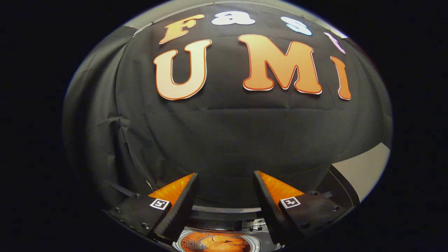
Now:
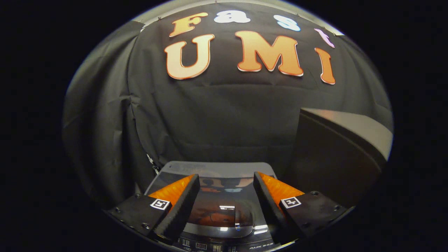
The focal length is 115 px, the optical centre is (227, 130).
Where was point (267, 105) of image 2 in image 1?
[278, 134]
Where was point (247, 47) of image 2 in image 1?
[254, 56]
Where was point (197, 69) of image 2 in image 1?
[191, 87]
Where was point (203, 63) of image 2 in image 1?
[198, 78]
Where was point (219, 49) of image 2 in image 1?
[218, 60]
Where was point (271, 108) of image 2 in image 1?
[284, 137]
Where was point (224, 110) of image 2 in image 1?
[226, 139]
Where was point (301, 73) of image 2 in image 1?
[320, 91]
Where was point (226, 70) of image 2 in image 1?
[228, 89]
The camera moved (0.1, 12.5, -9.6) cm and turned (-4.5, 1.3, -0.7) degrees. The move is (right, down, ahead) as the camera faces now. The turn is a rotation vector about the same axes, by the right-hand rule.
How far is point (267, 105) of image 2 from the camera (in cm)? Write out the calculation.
Same point in image 1: (278, 134)
Lens distortion: too large to triangulate
Estimated depth ≈ 53.4 cm
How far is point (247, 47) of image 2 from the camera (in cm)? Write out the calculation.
Same point in image 1: (254, 56)
Lens distortion: too large to triangulate
Estimated depth ≈ 41.7 cm
